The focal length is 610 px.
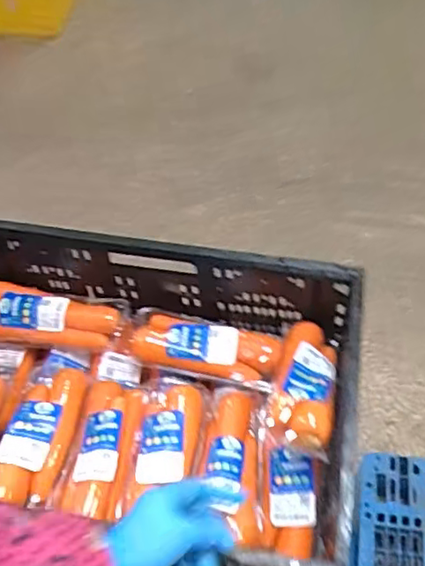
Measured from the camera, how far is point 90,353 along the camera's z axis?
92.2cm

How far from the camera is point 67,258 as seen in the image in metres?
0.911

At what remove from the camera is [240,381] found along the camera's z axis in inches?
34.20

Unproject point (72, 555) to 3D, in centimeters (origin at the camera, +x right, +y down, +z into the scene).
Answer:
(-10.9, 21.2, 46.4)

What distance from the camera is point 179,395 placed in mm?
845

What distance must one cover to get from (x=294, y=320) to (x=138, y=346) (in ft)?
0.768

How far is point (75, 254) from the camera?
2.941 feet

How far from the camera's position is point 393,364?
159.9 centimetres

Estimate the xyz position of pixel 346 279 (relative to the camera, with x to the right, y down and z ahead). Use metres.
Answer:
(0.178, -0.004, 0.799)

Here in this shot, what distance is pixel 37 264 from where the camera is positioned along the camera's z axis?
93.5 centimetres

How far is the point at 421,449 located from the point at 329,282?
90.3 cm

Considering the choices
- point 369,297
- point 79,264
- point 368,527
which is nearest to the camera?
point 79,264

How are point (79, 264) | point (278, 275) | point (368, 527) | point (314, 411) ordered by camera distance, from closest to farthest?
point (314, 411)
point (278, 275)
point (79, 264)
point (368, 527)

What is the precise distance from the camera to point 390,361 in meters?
1.606

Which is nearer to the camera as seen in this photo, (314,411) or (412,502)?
(314,411)

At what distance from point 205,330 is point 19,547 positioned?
18.55 inches

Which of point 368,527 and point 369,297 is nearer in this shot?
point 368,527

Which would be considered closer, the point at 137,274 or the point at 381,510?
the point at 137,274

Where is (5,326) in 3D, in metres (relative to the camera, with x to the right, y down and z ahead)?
(-0.311, 0.068, 0.944)

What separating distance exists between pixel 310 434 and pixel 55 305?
42.5cm

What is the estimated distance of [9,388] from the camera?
88.6 centimetres

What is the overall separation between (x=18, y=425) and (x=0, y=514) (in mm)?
386

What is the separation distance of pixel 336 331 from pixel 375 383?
0.774 metres
